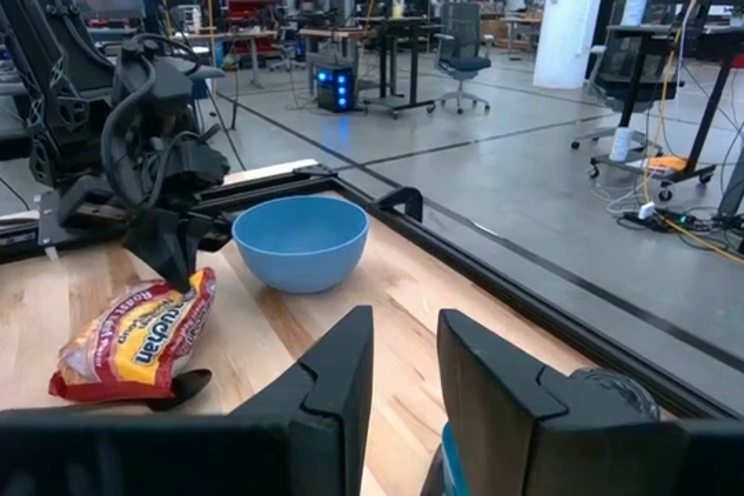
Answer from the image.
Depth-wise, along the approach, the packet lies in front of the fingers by 219 millimetres.
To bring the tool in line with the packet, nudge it left.
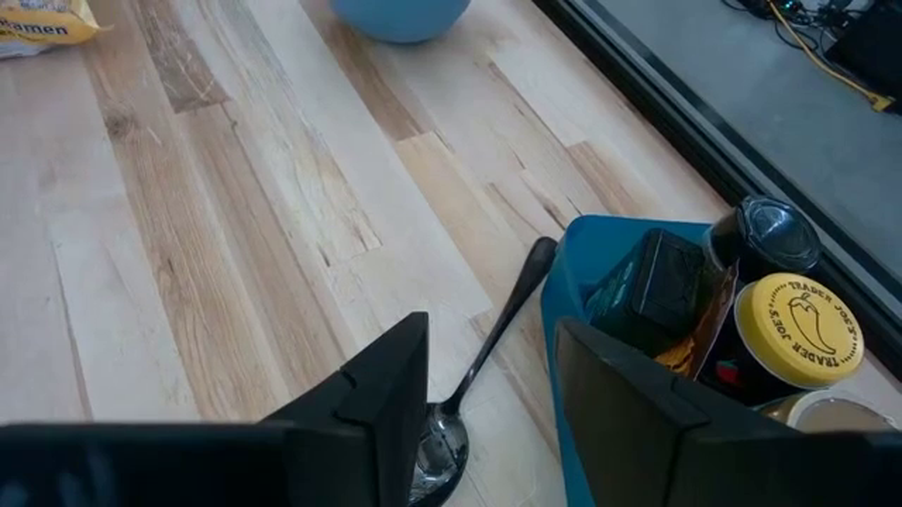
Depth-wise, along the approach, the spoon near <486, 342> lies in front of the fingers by 147 millimetres.
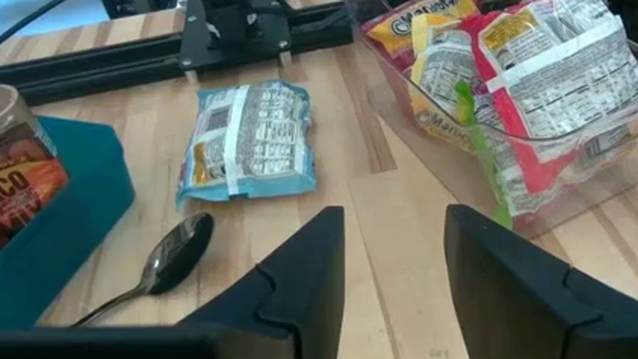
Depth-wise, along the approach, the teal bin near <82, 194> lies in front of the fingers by 227 millimetres.
